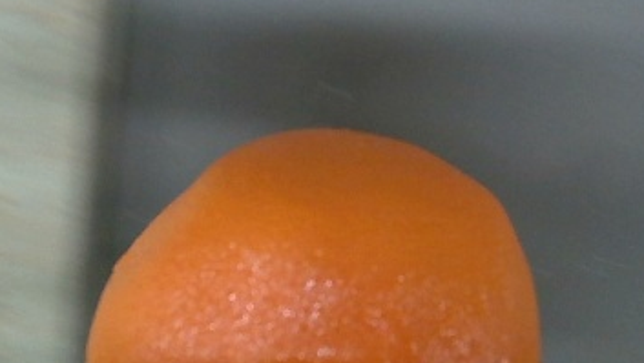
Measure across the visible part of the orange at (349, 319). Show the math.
Real size ≈ 6.9 cm
Edges: (93, 319), (537, 319)
Apparent size = 537 - 93 = 444 px
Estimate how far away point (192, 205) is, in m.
0.113
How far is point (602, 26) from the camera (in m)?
0.220
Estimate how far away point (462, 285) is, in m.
0.103
